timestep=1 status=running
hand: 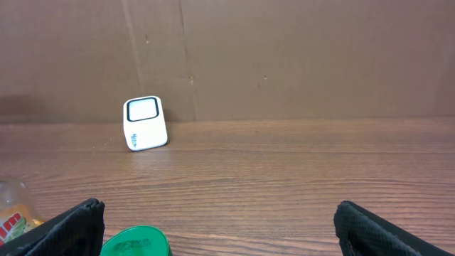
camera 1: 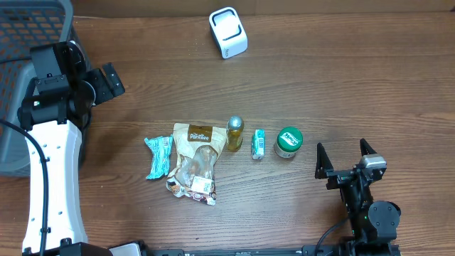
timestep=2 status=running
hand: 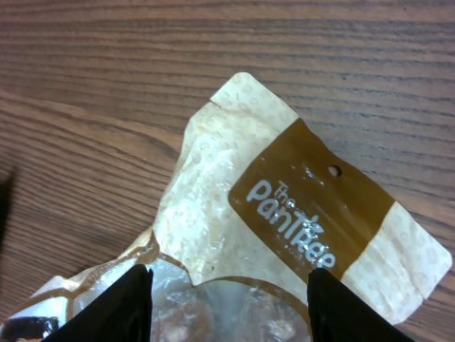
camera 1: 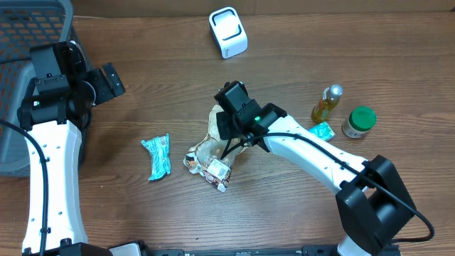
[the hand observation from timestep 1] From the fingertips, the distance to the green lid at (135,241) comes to 15.5 cm.
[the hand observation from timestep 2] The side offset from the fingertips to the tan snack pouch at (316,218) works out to 3.7 cm right.
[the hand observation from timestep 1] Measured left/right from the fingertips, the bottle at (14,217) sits 20.6 cm left.
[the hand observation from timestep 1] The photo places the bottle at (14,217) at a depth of 22.2 cm.
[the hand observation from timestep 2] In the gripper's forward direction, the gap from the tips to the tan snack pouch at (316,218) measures 5.3 cm.
